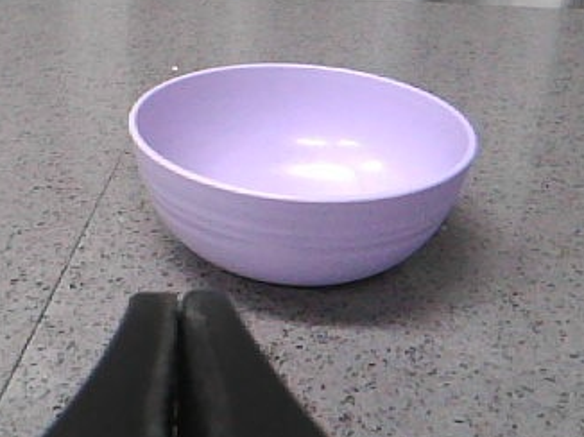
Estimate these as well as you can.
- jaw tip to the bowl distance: 28.4cm
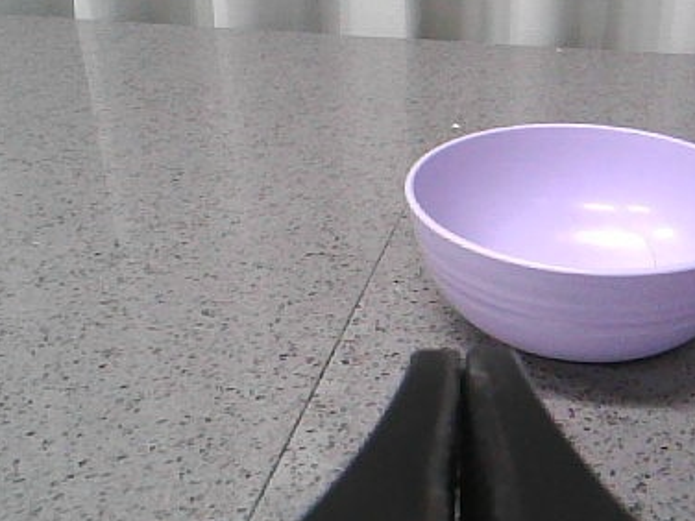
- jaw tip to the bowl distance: 27.2cm
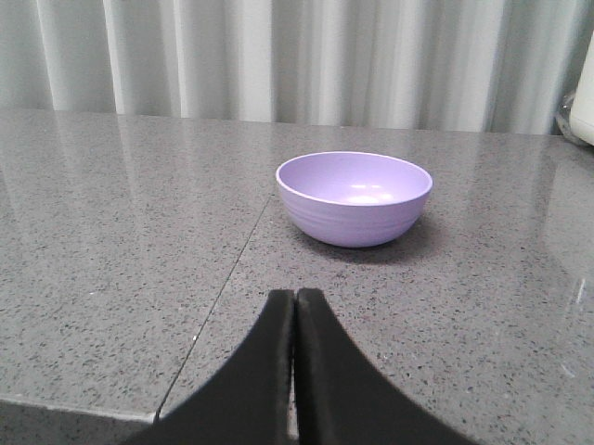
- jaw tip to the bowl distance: 34.1cm
